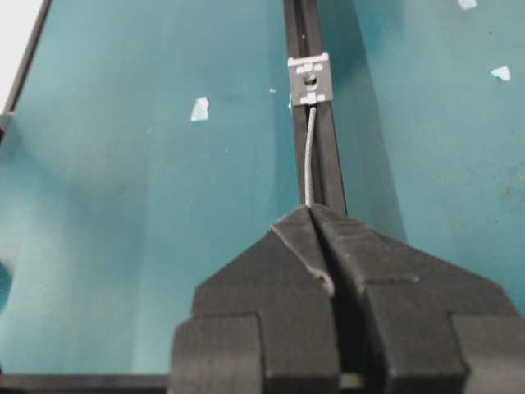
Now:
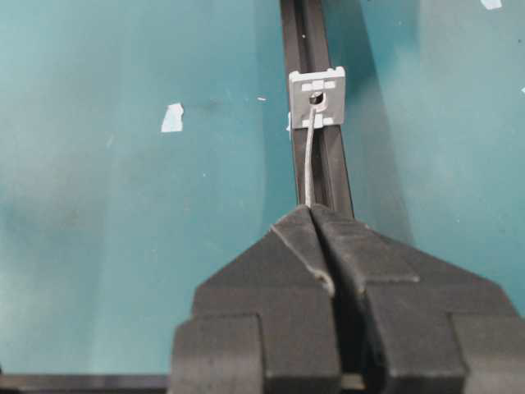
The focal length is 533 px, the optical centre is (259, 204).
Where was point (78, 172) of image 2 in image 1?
[125, 156]
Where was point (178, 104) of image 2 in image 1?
[204, 98]
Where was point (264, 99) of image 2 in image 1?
[274, 91]
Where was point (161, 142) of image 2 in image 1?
[190, 131]
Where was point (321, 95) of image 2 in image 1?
[315, 79]
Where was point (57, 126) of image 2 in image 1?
[107, 122]
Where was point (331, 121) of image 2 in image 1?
[323, 97]
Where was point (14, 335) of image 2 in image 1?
[79, 279]
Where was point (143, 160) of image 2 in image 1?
[176, 144]
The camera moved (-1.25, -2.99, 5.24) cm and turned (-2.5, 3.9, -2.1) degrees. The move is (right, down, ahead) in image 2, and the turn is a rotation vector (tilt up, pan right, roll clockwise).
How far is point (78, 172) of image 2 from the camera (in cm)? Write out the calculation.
Same point in image 1: (125, 156)
Lens distortion: small
Corrected for the turn = (125, 156) rotated by (2.5, -3.9, 2.1) degrees = (87, 126)
Disparity in y = 126 - 172 = -46 px
Pixels from centre = 126 - 204 = -78 px
Depth = (focal length * move down - pixels from centre * move ahead) / disparity = (533 * (-2.99) - (-78) * 5.24) / (-46) = (-1593.67 - (-408.72)) / (-46) = -1184.95 / (-46) = 25.8 cm
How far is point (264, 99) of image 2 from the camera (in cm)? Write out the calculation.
Same point in image 1: (274, 91)
Lens distortion: small
Corrected for the turn = (274, 91) rotated by (2.5, -3.9, 2.1) degrees = (242, 66)
Disparity in y = 66 - 99 = -33 px
Pixels from centre = 66 - 204 = -138 px
Depth = (focal length * move down - pixels from centre * move ahead) / disparity = (533 * (-2.99) - (-138) * 5.24) / (-33) = (-1593.67 - (-723.12)) / (-33) = -870.55 / (-33) = 26.4 cm
